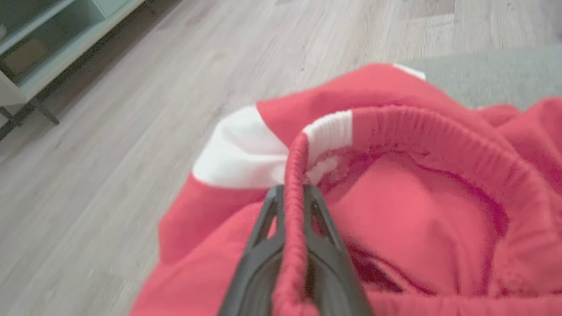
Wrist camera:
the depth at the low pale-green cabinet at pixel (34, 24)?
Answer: Depth: 4.5 ft.
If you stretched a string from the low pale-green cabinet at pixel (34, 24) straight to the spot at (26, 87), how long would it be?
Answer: They're about 0.9 ft apart.
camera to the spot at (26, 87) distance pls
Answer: 4.5 ft or so.
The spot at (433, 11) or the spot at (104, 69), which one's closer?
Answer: The nearer one is the spot at (433, 11).
